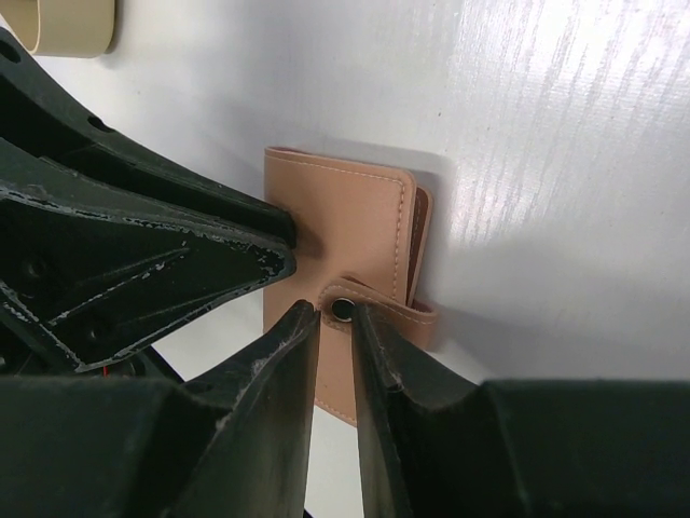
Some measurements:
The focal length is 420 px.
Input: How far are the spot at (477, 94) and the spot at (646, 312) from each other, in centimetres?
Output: 7.8 cm
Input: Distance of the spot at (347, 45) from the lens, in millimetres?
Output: 150 mm
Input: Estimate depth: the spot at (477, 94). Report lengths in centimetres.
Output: 12.5 cm
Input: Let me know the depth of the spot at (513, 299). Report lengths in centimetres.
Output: 13.5 cm
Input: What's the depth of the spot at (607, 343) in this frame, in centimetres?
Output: 12.1 cm
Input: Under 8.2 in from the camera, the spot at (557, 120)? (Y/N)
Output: Y
